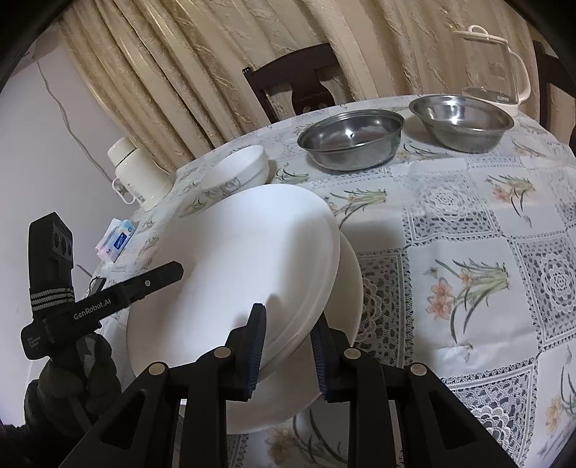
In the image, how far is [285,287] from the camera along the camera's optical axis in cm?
15.5

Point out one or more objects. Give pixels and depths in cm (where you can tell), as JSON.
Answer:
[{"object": "glass kettle", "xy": [493, 64]}, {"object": "tissue pack", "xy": [117, 241], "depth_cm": 47.5}]

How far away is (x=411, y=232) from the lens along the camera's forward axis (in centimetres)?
17.3

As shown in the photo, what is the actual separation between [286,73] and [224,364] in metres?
0.878

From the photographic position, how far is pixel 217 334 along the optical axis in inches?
6.23

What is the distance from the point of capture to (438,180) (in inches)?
7.67

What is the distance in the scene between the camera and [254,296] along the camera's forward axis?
6.60 inches

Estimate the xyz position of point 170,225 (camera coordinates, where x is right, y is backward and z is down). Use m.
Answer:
(-0.247, -0.411, -0.058)

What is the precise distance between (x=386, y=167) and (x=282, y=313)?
21.6cm

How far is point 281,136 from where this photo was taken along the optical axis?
47.6cm

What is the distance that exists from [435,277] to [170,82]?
3.527ft

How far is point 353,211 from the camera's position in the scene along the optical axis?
8.56 inches

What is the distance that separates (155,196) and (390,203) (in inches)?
25.05

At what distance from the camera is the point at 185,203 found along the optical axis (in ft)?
1.488

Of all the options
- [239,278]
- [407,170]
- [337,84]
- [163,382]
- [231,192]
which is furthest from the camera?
[337,84]

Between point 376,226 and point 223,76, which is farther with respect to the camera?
point 223,76

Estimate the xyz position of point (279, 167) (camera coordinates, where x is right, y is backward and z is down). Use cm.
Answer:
(-1.6, -35.6, -14.4)
